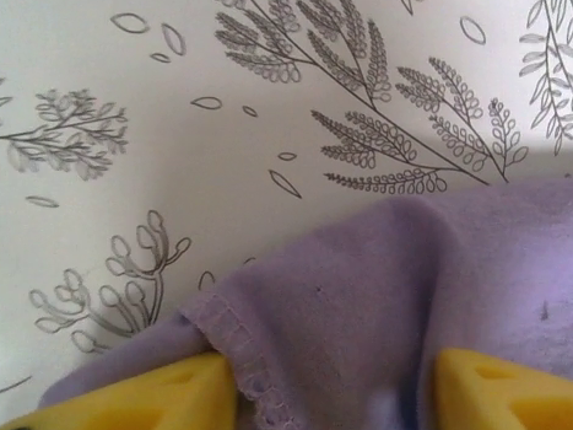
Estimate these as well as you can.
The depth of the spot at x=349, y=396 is 9.2 cm.
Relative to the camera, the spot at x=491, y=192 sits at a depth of 10.5 cm.
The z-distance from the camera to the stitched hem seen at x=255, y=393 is 8.8 cm.
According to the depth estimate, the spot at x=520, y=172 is 11.5 cm from the camera.
